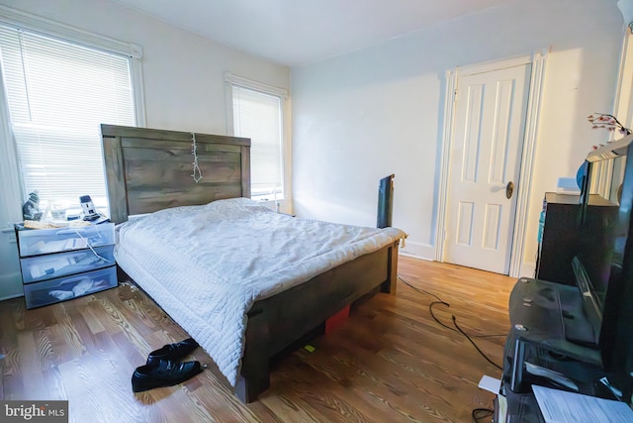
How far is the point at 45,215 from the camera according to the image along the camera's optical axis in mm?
2357

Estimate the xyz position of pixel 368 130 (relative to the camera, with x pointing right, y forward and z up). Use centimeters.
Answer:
(69, 366, 107)

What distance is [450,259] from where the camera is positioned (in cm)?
324

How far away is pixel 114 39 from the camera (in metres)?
2.58

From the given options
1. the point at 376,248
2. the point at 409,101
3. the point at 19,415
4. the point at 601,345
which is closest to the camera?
the point at 601,345

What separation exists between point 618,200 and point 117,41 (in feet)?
11.9

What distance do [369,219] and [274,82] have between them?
2457 mm

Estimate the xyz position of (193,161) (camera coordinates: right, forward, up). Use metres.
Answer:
(-1.40, 3.13, 0.56)

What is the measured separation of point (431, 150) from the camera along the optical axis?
3.22m

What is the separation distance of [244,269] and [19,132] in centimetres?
234

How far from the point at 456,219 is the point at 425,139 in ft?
3.26

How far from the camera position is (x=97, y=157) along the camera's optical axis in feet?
8.59

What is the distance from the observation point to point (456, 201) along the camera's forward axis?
3133mm

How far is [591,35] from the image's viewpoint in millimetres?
2318

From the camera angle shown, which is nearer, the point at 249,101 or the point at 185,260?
the point at 185,260

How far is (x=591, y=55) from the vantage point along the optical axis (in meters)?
2.33

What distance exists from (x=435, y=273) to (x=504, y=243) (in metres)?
0.78

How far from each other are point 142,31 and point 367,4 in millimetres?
2223

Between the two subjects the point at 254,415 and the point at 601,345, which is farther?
the point at 254,415

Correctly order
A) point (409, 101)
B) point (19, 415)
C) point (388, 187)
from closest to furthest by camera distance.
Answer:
1. point (19, 415)
2. point (388, 187)
3. point (409, 101)

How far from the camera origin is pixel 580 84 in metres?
2.39

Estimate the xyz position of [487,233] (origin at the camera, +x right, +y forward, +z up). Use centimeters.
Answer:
(184, 298, -23)

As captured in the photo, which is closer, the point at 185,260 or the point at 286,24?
the point at 185,260
